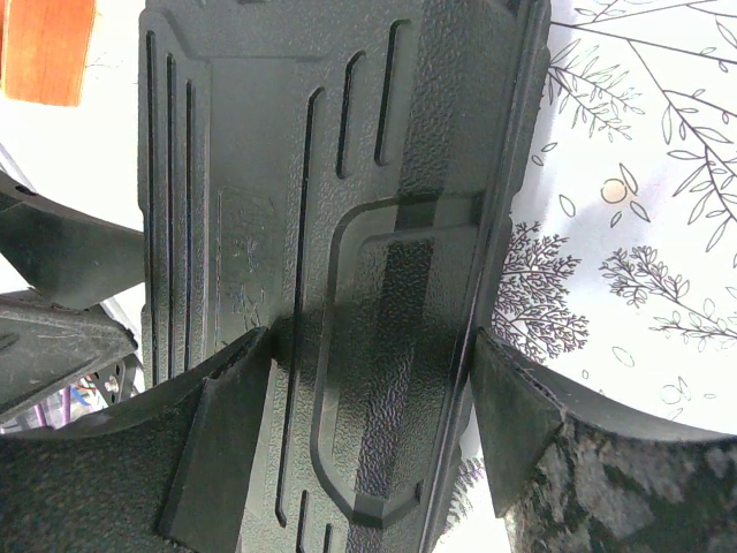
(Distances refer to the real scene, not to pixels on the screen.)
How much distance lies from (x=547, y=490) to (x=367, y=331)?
5.5 cm

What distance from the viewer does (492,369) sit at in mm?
116

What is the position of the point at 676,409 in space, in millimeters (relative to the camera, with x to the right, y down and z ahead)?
(93, 39, 136)

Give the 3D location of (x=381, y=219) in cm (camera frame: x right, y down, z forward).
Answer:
(0.2, -1.5, 10.9)

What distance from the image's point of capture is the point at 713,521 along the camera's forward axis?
46 millimetres

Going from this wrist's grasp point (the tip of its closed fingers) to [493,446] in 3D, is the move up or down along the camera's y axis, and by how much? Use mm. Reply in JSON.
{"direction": "down", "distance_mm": 24}

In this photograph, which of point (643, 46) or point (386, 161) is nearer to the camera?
point (386, 161)

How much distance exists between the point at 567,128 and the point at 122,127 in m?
0.300

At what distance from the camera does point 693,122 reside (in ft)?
0.398

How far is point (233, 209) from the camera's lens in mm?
146

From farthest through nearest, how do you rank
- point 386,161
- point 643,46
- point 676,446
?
point 643,46 → point 386,161 → point 676,446

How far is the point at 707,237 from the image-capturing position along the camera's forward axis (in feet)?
0.406

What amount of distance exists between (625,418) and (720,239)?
8.0 cm

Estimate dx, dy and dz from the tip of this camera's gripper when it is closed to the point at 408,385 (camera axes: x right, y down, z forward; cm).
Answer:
(1.0, 0.9, -3.0)

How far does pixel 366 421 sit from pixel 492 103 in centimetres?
8.7

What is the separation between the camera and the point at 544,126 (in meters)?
0.145

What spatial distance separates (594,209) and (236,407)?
11.9 centimetres

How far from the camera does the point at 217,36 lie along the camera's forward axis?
13.3 cm

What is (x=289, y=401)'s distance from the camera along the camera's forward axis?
144 millimetres

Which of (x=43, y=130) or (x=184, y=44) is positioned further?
(x=43, y=130)

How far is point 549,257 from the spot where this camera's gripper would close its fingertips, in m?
0.066

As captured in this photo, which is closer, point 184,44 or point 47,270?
point 184,44

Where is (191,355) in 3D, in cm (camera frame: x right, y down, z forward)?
(-7.2, 2.9, 17.9)

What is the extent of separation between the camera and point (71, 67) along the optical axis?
12.94 inches

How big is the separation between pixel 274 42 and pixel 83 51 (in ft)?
0.972

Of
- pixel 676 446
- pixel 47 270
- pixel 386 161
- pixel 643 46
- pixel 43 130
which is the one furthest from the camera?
pixel 43 130

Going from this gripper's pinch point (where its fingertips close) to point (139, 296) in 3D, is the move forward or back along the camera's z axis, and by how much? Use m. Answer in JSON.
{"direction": "forward", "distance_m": 0.194}
